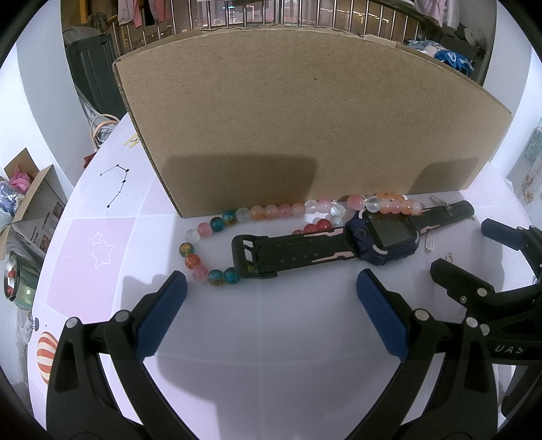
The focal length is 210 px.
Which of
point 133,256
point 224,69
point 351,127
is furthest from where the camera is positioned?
point 133,256

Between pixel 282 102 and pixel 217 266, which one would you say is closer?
pixel 282 102

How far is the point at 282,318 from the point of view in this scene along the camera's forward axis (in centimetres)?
9.3

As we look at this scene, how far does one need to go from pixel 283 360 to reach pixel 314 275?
0.048 meters

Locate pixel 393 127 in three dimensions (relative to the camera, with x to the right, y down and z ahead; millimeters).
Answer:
(63, -46, 87)

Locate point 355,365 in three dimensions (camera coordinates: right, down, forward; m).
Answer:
(0.041, 0.073, 0.076)

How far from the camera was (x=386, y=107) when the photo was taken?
77 mm

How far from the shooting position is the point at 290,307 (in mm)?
96

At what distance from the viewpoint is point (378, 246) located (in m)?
0.101

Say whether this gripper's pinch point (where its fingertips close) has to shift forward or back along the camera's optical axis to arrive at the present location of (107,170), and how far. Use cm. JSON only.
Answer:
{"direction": "forward", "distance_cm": 3.5}

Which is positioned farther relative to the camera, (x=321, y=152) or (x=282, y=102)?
(x=321, y=152)

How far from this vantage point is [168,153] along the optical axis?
0.086m

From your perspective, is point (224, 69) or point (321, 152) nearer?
point (224, 69)

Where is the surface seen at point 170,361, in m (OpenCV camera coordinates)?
(-0.050, 0.072, 0.075)

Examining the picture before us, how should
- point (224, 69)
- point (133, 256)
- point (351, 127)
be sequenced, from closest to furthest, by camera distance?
point (224, 69) → point (351, 127) → point (133, 256)

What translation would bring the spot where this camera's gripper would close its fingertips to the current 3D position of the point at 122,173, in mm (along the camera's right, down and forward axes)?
(-145, -76, 30)

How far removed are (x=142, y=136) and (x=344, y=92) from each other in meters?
0.089

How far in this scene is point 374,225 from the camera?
0.353 ft

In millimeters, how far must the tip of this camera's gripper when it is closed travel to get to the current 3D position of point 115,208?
133

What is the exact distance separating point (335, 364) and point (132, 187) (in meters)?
0.190

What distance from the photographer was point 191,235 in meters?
0.113

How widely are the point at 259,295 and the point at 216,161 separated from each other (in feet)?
0.226

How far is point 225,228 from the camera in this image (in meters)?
0.122

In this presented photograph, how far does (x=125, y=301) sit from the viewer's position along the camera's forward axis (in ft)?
0.303

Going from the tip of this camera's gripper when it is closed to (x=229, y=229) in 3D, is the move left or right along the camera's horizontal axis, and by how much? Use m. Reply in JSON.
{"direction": "left", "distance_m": 0.025}

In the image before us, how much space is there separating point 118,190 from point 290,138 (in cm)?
15.5

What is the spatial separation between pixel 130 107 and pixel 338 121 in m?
0.090
